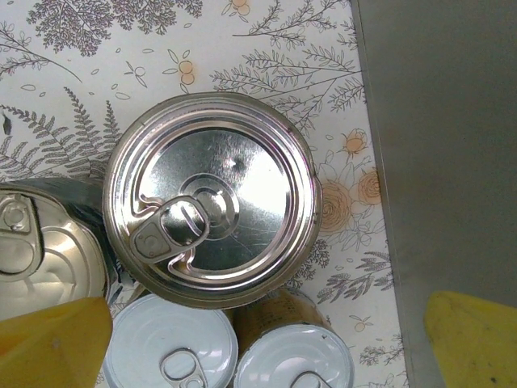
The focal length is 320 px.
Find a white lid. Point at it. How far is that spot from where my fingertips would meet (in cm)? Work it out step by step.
Where the fingertips would meet: pixel (267, 309), depth ≈ 9.4 cm
White lid: pixel (292, 351), depth ≈ 18.6 cm
Ahead = object depth − fingertip depth = 18.6 − 9.4 = 9.2 cm
Right of the fingertips ≈ 1.6 cm
Down from the fingertips ≈ 5.9 cm
Straight-line distance = √(ahead² + right² + down²) = √(9.2² + 1.6² + 5.9²) = 11.0 cm
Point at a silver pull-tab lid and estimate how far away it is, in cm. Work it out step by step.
Pixel: (178, 226)
Opposite edges: (135, 254), (203, 209)
Size in pixels = √((203 − 135)² + (254 − 209)²) = 82 px
Actual size ≈ 3.1 cm
Depth = focal length × actual size / size in pixels = 320 × 3.1 / 82 = 12.1 cm
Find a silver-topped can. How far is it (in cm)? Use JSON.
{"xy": [58, 260], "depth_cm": 12.1}
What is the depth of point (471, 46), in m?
0.14
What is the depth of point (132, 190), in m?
0.12
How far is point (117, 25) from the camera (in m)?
0.21
